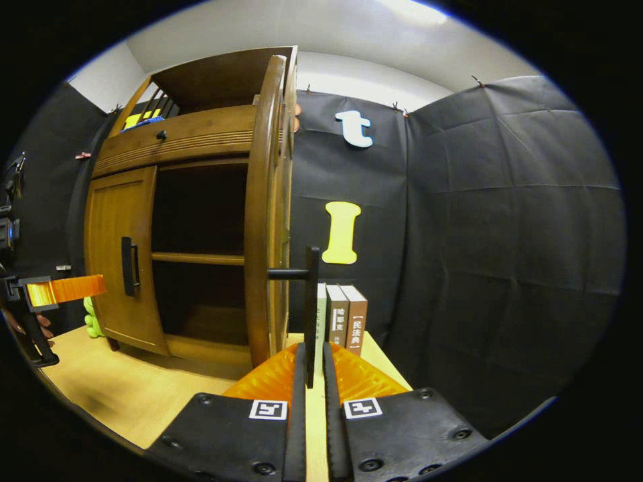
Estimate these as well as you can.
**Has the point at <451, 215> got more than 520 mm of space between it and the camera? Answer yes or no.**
yes

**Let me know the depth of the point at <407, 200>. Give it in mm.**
1044 mm

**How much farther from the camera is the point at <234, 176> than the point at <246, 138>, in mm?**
104 mm

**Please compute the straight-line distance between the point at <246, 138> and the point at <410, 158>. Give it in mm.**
951 mm

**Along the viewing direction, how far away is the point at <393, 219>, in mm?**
1041 mm

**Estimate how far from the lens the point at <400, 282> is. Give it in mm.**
1054 mm

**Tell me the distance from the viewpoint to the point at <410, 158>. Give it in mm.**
1021 mm

